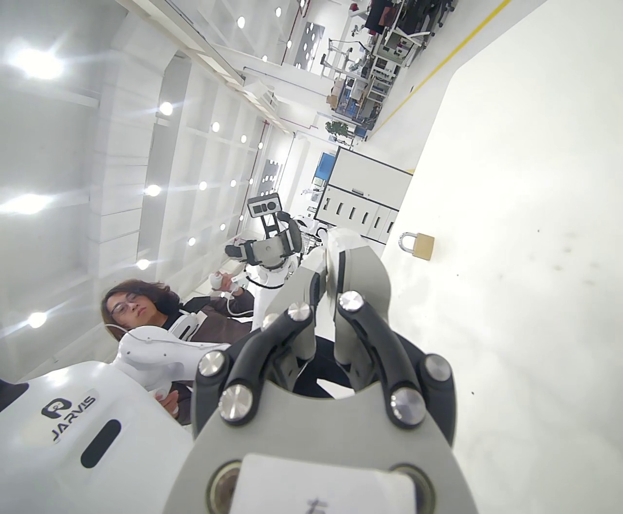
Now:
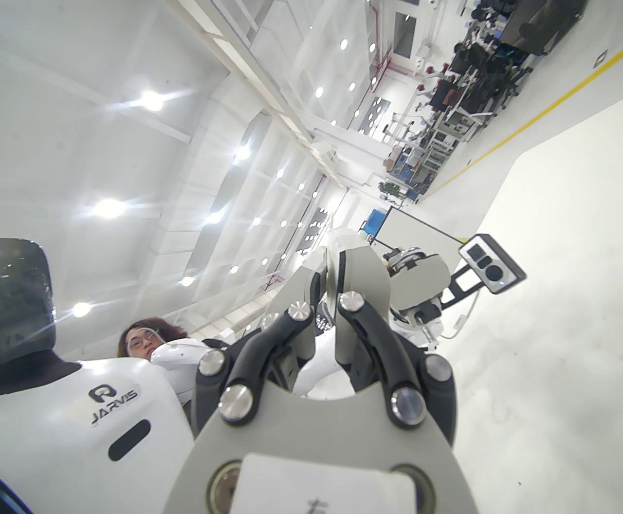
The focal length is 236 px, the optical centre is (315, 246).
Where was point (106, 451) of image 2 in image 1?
[79, 461]
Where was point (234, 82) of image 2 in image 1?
[136, 23]
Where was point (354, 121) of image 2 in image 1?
[288, 54]
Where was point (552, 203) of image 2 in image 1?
[483, 118]
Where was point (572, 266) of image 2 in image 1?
[503, 180]
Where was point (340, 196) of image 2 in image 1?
[288, 143]
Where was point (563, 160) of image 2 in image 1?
[493, 70]
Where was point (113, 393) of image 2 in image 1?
[68, 405]
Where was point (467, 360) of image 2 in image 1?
[415, 286]
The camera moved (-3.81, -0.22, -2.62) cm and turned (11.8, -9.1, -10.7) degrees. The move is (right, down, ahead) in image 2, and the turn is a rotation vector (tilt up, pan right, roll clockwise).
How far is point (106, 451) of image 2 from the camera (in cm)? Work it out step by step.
Same point in image 1: (79, 461)
Lens distortion: too large to triangulate
Estimated depth ≈ 26.8 cm
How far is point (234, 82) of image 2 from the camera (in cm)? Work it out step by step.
Same point in image 1: (136, 23)
Lens distortion: too large to triangulate
Estimated depth ≈ 335.0 cm
